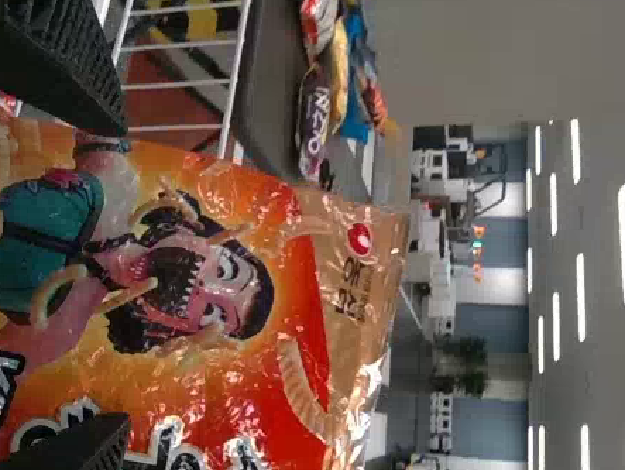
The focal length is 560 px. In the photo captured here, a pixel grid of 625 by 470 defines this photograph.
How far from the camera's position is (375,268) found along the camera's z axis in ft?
0.80

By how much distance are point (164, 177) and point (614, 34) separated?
78.12 inches

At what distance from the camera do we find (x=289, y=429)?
0.20 meters

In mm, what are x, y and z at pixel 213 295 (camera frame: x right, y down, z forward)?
(-36, 23, 208)

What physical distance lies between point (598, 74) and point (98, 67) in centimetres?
215.7

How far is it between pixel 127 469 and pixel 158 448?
0.038 feet

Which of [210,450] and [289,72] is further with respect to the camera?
[289,72]

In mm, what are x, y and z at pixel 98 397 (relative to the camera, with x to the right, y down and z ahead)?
(-72, 55, 188)

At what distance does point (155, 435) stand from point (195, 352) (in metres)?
0.03

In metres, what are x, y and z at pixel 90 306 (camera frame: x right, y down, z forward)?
(-0.076, 0.025, 0.195)

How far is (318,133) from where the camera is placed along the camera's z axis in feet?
4.17

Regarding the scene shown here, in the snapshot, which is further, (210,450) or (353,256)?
(353,256)

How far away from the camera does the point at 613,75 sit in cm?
193.5

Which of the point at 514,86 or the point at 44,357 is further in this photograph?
the point at 514,86

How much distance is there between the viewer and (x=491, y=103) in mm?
2155

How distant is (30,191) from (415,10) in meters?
1.84

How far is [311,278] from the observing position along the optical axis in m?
0.23

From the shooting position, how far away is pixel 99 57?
0.14 m

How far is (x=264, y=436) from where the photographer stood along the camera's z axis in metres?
0.20

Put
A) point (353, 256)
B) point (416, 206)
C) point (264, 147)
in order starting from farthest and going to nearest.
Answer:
point (416, 206) → point (264, 147) → point (353, 256)

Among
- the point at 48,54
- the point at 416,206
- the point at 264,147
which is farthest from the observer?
the point at 416,206

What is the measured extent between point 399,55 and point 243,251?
194.6 centimetres

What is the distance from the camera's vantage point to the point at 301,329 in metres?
0.22
